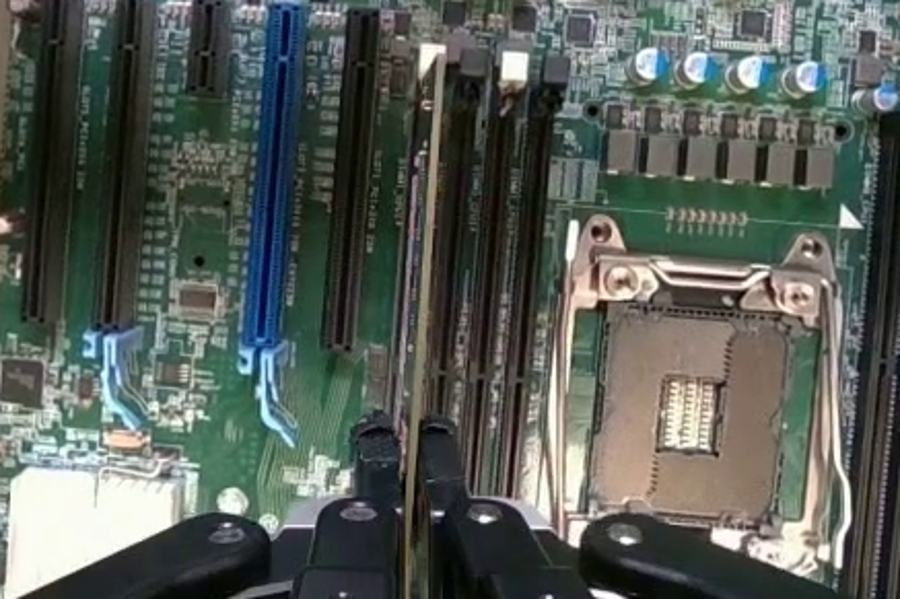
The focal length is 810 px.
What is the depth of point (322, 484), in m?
0.222
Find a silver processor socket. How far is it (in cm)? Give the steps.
Position in the image: (701, 398)
Edge pixels: (553, 368), (839, 407)
Size in the image = √((839 − 553)² + (407 − 368)²) = 289 px
Real size ≈ 7.5 cm
Depth = focal length × real size ÷ size in the image = 810 × 7.5 ÷ 289 = 21.0 cm
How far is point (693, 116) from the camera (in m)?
0.215
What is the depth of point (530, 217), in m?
0.215
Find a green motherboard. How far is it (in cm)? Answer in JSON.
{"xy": [174, 254], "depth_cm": 22.3}
